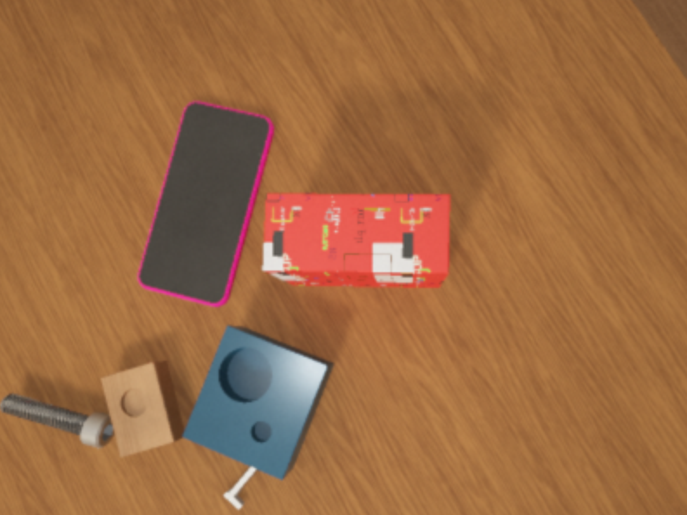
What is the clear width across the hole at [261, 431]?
about 15 millimetres
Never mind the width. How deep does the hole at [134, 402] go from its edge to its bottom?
about 5 millimetres
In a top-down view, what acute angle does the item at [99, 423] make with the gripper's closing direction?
about 15°
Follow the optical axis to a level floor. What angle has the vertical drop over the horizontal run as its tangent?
about 78°
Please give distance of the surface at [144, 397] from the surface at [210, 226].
about 138 millimetres
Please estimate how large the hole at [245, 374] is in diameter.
about 38 millimetres
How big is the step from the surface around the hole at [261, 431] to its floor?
about 9 millimetres
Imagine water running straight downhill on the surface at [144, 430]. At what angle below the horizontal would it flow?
about 0°
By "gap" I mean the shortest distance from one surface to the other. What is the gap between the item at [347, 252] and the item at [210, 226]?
about 35 millimetres
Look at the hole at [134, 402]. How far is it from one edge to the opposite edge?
about 21 millimetres
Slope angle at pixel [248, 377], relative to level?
about 0°
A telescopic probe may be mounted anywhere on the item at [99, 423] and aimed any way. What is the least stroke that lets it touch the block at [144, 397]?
about 5 millimetres
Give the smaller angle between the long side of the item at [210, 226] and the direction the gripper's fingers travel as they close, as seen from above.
about 75°
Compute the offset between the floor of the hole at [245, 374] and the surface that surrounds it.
about 19 millimetres
